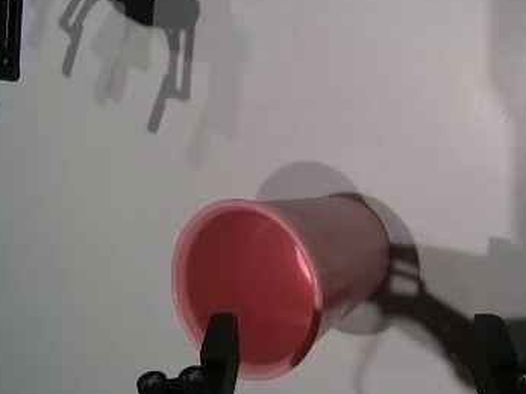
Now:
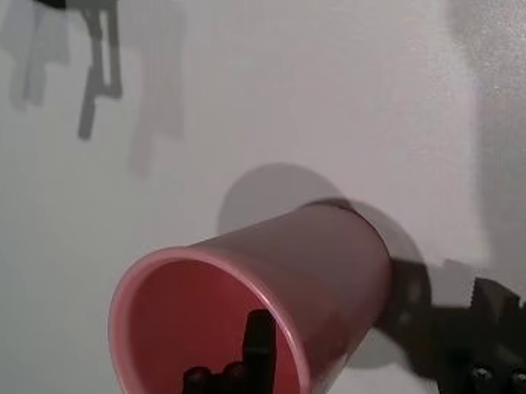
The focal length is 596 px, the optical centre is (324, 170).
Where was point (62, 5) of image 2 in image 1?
[150, 23]
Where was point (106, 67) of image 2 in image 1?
[179, 75]
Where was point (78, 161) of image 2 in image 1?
[143, 149]
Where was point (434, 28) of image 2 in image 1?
[442, 66]
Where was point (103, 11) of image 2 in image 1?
[183, 31]
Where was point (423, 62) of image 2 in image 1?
[431, 91]
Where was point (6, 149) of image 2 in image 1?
[83, 135]
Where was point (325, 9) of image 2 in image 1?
[360, 45]
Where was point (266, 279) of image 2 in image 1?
[299, 226]
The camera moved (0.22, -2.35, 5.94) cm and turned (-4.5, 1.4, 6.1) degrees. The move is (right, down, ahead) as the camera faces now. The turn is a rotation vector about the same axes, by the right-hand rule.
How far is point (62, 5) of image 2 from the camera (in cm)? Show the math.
Same point in image 1: (150, 23)
Lens distortion: small
Without the rotation = (150, 23) rotated by (4.5, -1.4, -6.1) degrees = (112, -8)
Disparity in x = 112 - 62 = 50 px
Pixels from centre = 112 - 324 = -212 px
Depth = (focal length * move right - pixels from centre * move ahead) / disparity = (596 * 0.22 - (-212) * 5.94) / 50 = (131.12 - (-1259.28)) / 50 = 1390.4 / 50 = 27.8 cm
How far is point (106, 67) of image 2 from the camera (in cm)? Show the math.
Same point in image 1: (179, 75)
Lens distortion: small
Without the rotation = (179, 75) rotated by (4.5, -1.4, -6.1) degrees = (149, 43)
Disparity in x = 149 - 106 = 43 px
Pixels from centre = 149 - 324 = -175 px
Depth = (focal length * move right - pixels from centre * move ahead) / disparity = (596 * 0.22 - (-175) * 5.94) / 43 = (131.12 - (-1039.5)) / 43 = 1170.62 / 43 = 27.2 cm
